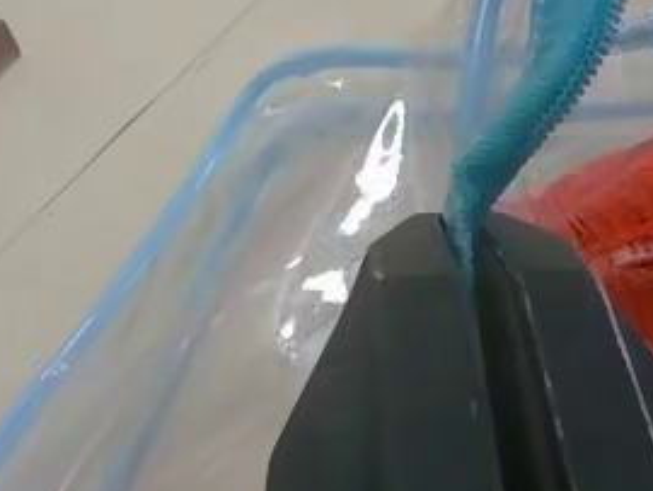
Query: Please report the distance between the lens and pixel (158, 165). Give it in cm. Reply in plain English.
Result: From the viewpoint of this photo, pixel (158, 165) is 28.2 cm away.
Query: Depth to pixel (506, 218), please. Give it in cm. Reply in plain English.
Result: From the viewpoint of this photo, pixel (506, 218) is 8.7 cm away.
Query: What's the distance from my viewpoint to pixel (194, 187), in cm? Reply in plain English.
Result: The camera is separated from pixel (194, 187) by 26.9 cm.
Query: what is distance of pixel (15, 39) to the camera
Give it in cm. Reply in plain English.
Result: Seen from the camera, pixel (15, 39) lies at a depth of 34.3 cm.
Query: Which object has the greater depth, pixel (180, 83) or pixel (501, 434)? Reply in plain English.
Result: Of pixel (180, 83) and pixel (501, 434), the more remote from the camera is pixel (180, 83).
